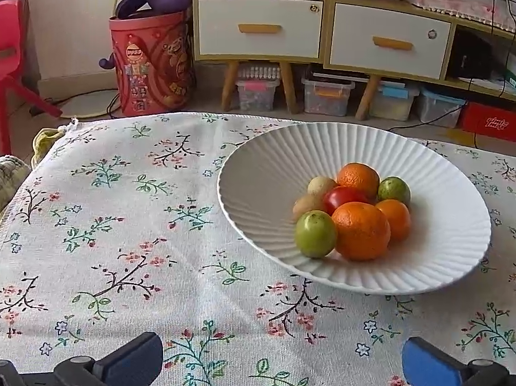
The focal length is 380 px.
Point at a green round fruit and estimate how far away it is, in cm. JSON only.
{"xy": [315, 234], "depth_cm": 22.4}
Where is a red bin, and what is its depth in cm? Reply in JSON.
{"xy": [150, 46], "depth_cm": 98.7}
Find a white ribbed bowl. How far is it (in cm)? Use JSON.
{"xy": [267, 173], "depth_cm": 30.8}
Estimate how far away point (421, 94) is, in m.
1.160
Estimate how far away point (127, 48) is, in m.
0.980
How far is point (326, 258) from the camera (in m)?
0.248
